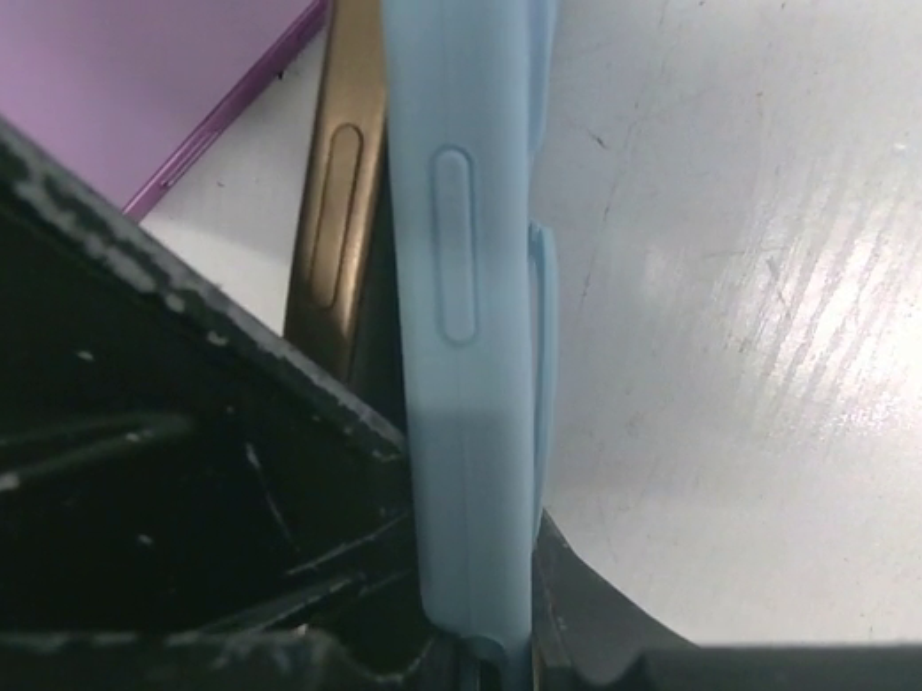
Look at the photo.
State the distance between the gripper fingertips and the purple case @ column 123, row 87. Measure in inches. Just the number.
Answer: 4.8
